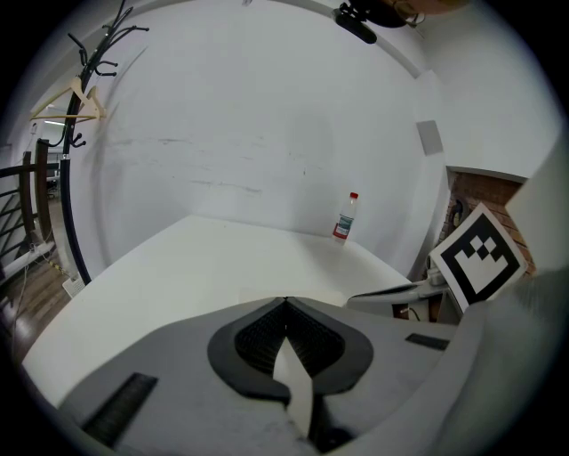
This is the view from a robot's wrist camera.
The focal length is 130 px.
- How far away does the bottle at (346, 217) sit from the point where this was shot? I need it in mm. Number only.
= 515
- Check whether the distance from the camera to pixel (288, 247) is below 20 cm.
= Nope
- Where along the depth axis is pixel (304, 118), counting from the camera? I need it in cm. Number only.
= 47
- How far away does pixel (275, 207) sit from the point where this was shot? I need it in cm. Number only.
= 56
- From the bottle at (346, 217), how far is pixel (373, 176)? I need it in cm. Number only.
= 32
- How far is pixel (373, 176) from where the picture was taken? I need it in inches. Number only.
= 24
